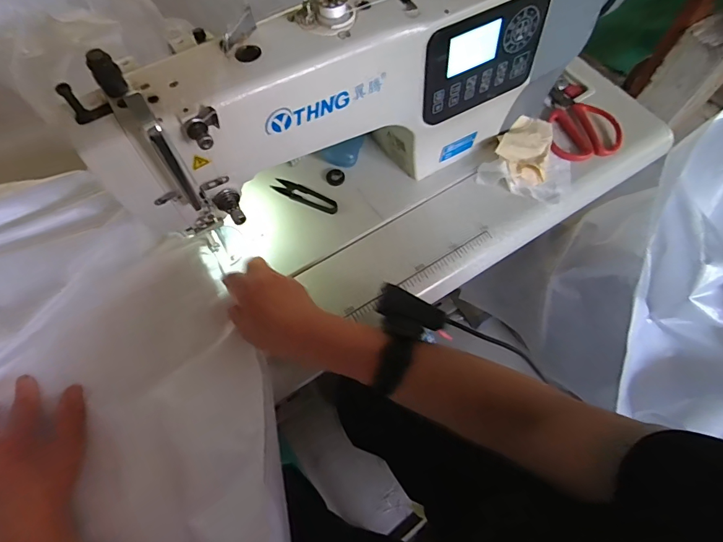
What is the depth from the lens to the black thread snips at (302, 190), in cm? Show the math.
Edges: (270, 186), (337, 212)
Physical size parallel to the image plane ≈ 9.5 cm
Apparent size = √((337 - 270)² + (212 - 186)²) = 72 px
Focal length ≈ 420 px
Distance = focal length × physical size / apparent size = 420 × 9.5 / 72 = 55.4 cm
